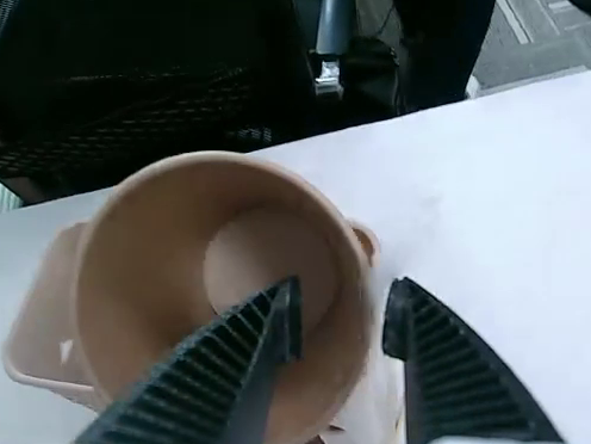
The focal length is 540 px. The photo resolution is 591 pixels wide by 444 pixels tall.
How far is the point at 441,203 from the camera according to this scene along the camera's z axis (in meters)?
0.394

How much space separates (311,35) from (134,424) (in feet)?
1.919

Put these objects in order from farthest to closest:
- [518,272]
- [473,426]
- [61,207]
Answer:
[61,207] → [518,272] → [473,426]

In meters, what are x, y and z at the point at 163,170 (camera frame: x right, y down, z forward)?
(-0.038, -0.015, 0.159)

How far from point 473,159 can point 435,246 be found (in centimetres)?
8.1

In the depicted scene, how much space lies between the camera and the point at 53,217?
18.33 inches

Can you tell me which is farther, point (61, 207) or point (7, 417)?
point (61, 207)

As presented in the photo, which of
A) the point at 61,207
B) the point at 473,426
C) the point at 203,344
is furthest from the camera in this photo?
the point at 61,207

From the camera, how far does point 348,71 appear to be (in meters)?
0.652

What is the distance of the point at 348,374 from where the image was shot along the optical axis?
0.160 m

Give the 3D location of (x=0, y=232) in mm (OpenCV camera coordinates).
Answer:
(-245, 9, 468)

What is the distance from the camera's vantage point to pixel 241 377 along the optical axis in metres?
0.102

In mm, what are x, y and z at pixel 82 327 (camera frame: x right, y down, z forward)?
(-60, 30, 157)

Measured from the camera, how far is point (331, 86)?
23.38 inches

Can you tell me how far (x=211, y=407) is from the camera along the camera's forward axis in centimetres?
9.4

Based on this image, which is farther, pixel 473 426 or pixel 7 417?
pixel 7 417

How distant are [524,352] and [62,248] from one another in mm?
269

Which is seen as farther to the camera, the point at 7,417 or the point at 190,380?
the point at 7,417

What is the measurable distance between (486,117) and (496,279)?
14.2cm

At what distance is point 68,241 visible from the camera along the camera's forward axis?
24.4 cm

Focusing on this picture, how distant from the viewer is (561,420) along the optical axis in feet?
1.004

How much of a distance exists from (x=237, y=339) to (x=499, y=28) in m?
1.558

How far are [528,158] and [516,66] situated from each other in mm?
1109
